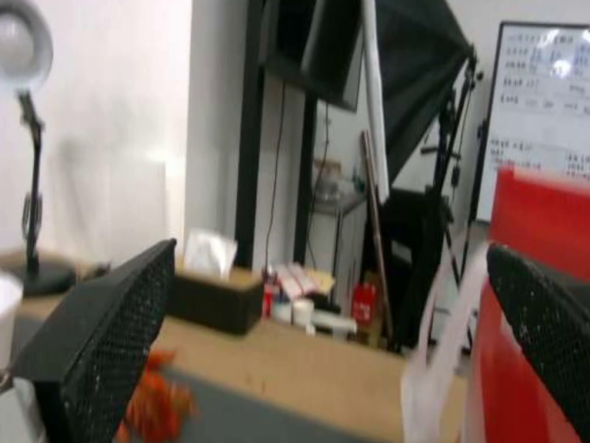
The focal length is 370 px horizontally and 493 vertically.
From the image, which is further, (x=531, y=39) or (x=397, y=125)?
(x=531, y=39)

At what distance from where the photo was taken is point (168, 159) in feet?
2.797

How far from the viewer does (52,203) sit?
992mm

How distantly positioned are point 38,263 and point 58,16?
445mm

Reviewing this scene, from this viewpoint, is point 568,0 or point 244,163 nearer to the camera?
point 244,163

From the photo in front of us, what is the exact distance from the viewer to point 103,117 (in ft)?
2.952

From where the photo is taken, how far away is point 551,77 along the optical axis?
2.083 metres

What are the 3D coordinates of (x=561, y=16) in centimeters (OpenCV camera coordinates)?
(154.4, -88.8, 215.0)

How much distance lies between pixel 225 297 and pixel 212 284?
0.101 ft

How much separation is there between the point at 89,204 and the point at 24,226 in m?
0.163

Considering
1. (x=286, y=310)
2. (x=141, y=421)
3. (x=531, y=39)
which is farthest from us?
(x=531, y=39)

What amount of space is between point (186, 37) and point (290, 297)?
2.241ft

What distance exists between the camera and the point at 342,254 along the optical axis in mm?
2031

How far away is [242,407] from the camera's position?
540 mm

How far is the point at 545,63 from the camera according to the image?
2.090 metres

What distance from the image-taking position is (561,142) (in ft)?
6.877

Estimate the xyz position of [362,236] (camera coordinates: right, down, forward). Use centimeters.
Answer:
(49.9, 8.2, 274.6)

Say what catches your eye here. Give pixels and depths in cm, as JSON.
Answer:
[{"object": "whiteboard", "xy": [581, 126], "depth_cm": 205.6}]
